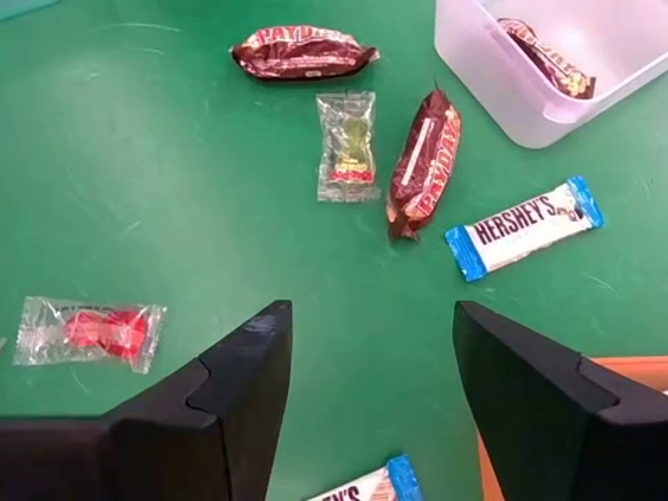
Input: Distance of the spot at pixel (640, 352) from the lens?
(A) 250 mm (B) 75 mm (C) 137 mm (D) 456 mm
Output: (A)
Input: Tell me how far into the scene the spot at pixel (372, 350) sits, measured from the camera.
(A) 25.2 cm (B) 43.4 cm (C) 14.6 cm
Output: (A)
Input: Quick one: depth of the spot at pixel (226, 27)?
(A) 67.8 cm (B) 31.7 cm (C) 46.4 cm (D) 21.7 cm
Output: (B)
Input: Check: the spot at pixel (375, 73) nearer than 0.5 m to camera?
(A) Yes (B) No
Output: (A)
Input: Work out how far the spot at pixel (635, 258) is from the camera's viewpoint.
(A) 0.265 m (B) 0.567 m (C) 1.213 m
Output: (A)
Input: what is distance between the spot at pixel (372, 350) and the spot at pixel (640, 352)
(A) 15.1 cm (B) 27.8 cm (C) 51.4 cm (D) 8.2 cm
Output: (A)
